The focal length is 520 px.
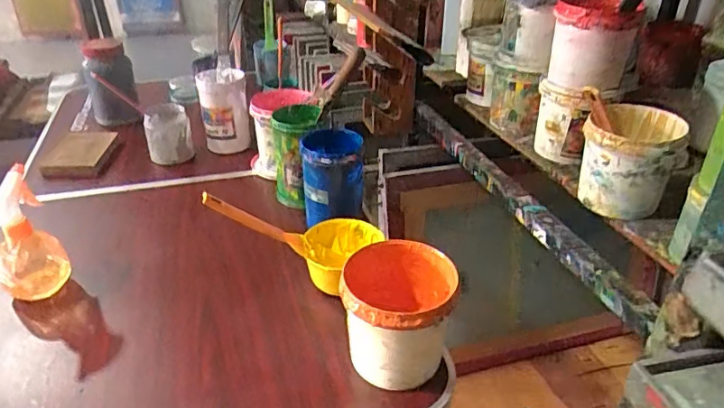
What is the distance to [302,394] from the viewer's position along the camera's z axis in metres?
0.576

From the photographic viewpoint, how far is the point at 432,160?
43.62 inches

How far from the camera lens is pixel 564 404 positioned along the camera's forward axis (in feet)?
4.014

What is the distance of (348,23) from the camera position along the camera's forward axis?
1.495m

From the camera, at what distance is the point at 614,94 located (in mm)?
810

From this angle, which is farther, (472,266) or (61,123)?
(472,266)

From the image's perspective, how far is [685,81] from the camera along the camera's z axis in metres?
1.136

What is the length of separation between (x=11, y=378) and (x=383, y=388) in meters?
0.420

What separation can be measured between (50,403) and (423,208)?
2.504 feet

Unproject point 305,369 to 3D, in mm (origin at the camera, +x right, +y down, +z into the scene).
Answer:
(-65, 192, 603)

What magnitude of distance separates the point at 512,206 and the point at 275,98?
49.1 centimetres

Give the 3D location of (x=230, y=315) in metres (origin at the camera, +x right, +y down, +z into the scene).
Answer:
(-0.173, 0.147, 0.686)

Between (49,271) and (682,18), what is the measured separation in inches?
54.40

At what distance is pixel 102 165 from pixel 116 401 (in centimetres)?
68.1

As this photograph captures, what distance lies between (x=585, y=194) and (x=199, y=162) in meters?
0.754

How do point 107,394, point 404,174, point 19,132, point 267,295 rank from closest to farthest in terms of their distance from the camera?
point 107,394
point 267,295
point 404,174
point 19,132

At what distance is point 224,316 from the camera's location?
2.251ft

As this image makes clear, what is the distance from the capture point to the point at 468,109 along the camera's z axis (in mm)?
1075

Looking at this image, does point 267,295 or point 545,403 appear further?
point 545,403

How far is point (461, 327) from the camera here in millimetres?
1368

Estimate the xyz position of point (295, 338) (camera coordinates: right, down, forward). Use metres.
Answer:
(-0.081, 0.165, 0.637)

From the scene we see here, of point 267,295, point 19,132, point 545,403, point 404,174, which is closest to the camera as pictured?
point 267,295

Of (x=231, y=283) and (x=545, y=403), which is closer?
(x=231, y=283)
